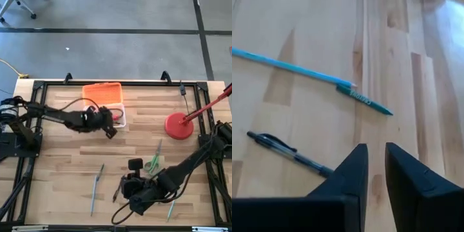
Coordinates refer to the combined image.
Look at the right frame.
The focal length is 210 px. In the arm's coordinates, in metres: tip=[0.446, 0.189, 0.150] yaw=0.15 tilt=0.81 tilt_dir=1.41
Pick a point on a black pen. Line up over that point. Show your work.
Black pen: at (289, 152)
Spot straight below the gripper: (323, 180)
Gap right in the picture ~ -0.040 m
Gap up in the picture ~ 0.027 m
Picture right, in the arm's axes = (cos(yaw), sin(yaw)) = (cos(0.15), sin(0.15)) = (0.989, 0.149)
Picture up, in the arm's axes = (-sin(yaw), cos(yaw)) = (-0.149, 0.989)
Move = gap right * picture right + gap up * picture up = -0.040 * (0.989, 0.149) + 0.027 * (-0.149, 0.989) = (-0.044, 0.021) m
Goal = tip + move = (0.446, 0.189) + (-0.044, 0.021) = (0.402, 0.210) m
Length of the move = sqrt((-0.044)**2 + 0.021**2) = 0.049 m
Lined up already (within 0.02 m)? 0.049 >= 0.02, so no
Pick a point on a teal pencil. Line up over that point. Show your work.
Teal pencil: at (299, 69)
Spot straight below the gripper: (323, 180)
Gap right in the picture ~ -0.041 m
Gap up in the picture ~ 0.136 m
Picture right, in the arm's axes = (cos(yaw), sin(yaw)) = (cos(0.15), sin(0.15)) = (0.989, 0.149)
Picture up, in the arm's axes = (-sin(yaw), cos(yaw)) = (-0.149, 0.989)
Move = gap right * picture right + gap up * picture up = -0.041 * (0.989, 0.149) + 0.136 * (-0.149, 0.989) = (-0.061, 0.128) m
Goal = tip + move = (0.446, 0.189) + (-0.061, 0.128) = (0.385, 0.317) m
Length of the move = sqrt((-0.061)**2 + 0.128**2) = 0.142 m
Lined up already (within 0.02 m)? 0.142 >= 0.02, so no
